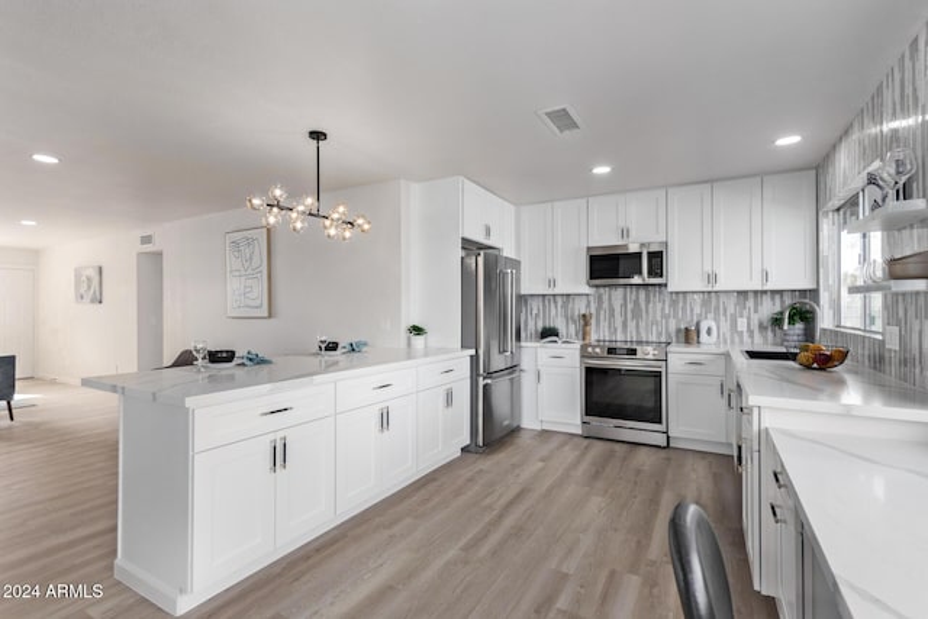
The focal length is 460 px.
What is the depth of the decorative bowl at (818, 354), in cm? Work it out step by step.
Endpoints: (794, 354), (846, 359)
True size ≈ 28.2 cm
Apparent size = sqrt((846 - 794)^2 + (359 - 354)^2) = 52 px
Depth = focal length * true size / apparent size = 460 * 28.2 / 52 = 249.5 cm
